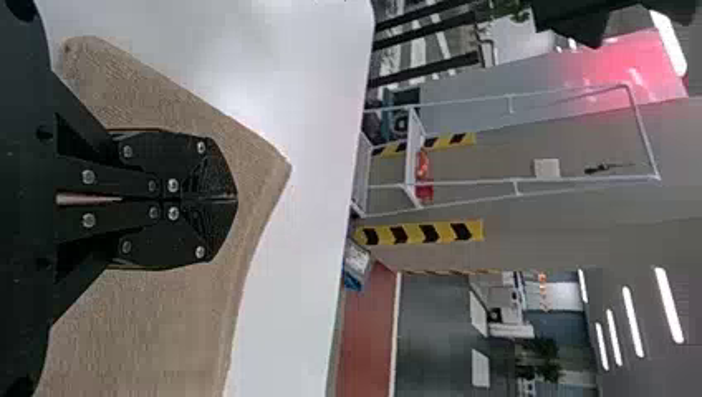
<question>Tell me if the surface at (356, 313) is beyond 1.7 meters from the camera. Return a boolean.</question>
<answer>true</answer>
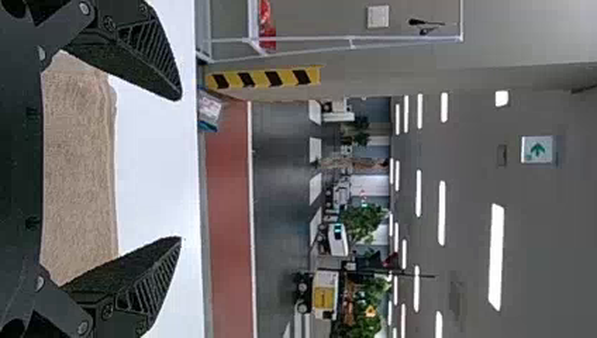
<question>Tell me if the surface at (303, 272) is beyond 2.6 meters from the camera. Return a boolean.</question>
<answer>true</answer>
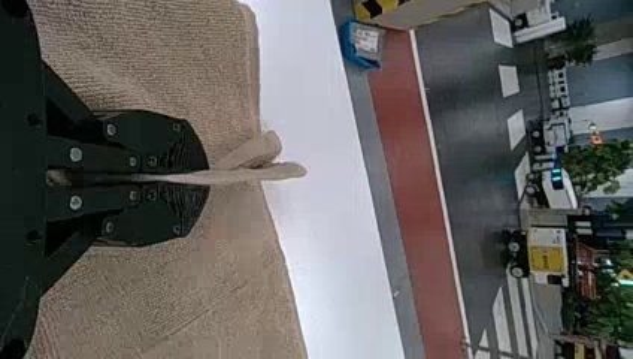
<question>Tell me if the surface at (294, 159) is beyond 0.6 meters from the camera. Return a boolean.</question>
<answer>false</answer>
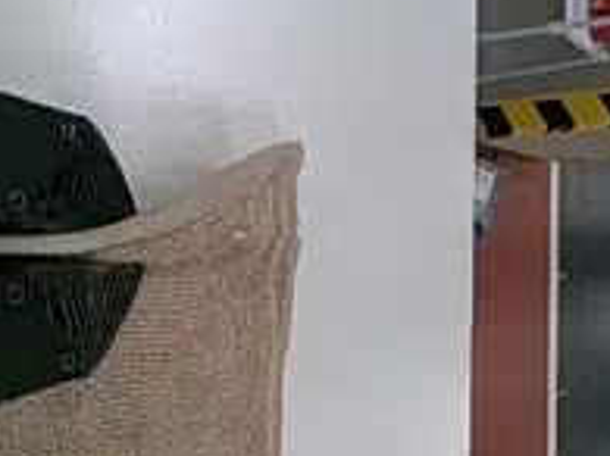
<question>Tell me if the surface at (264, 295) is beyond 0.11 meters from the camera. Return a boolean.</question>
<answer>true</answer>
